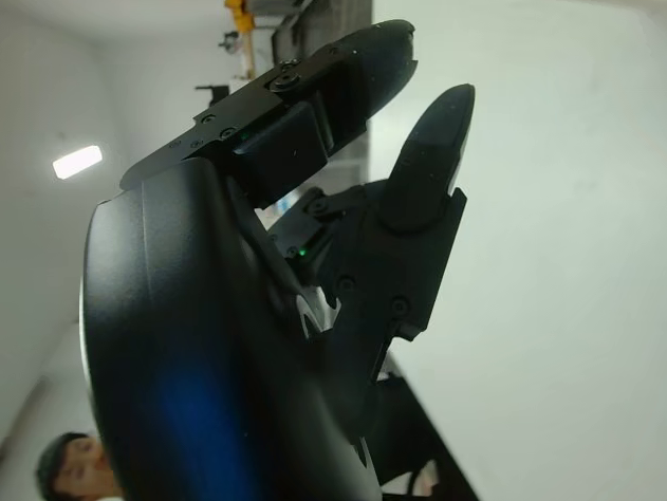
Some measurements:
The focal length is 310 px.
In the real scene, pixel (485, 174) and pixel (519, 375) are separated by 216 mm, point to point.
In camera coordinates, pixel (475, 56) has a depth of 322 mm.
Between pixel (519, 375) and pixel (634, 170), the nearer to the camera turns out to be pixel (634, 170).
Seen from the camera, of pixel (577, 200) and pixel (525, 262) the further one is pixel (525, 262).
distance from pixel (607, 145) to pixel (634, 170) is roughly 26 mm
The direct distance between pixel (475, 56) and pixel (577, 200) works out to 182 mm.
